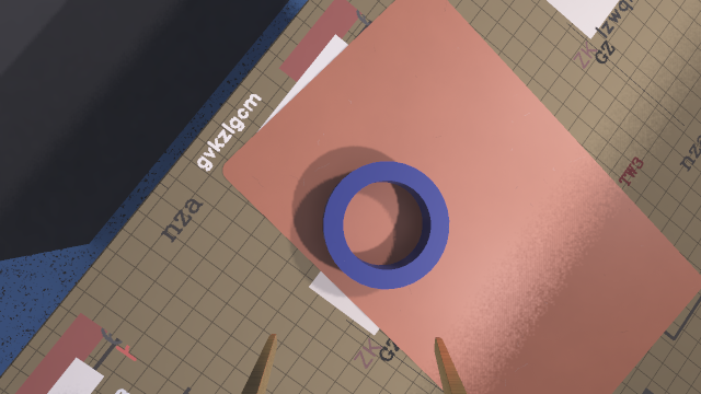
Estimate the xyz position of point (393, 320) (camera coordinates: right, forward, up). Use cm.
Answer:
(3.9, 34.7, -11.2)

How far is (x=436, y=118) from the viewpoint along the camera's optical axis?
1.163 ft

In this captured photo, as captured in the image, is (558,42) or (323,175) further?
(558,42)

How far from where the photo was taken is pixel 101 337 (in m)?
0.319

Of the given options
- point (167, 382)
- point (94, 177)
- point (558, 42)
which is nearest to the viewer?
point (167, 382)

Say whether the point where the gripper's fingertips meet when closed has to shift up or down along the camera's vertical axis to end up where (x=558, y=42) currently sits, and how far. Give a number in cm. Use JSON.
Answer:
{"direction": "up", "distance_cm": 21.2}

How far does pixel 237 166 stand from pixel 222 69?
939 millimetres

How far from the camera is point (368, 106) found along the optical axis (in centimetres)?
34.7

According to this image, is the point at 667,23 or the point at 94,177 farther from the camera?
the point at 94,177

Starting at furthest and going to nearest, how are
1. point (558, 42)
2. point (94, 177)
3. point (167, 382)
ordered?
point (94, 177)
point (558, 42)
point (167, 382)

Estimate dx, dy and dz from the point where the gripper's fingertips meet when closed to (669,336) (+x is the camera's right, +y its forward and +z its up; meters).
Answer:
(0.316, 0.219, -0.078)

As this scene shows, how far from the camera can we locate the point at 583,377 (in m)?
0.368

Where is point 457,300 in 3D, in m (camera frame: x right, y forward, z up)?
(0.099, 0.355, -0.096)

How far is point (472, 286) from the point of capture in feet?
1.170

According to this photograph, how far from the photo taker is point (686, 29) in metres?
0.387

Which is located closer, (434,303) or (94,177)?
(434,303)

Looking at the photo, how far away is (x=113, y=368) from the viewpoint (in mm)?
320

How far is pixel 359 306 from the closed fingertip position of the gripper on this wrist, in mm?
187

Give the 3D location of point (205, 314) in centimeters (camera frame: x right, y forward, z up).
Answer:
(-12.5, 32.9, -10.2)

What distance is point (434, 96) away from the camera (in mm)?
355

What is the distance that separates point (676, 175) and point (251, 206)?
419 mm

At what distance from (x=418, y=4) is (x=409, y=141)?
0.128 metres

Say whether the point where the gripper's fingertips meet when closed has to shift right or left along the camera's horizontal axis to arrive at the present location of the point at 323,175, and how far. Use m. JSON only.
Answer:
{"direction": "left", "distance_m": 0.026}

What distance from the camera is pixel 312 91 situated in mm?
342

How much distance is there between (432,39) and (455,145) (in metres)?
0.100

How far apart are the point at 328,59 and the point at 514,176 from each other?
0.206m

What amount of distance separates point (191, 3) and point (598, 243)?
84.6 cm
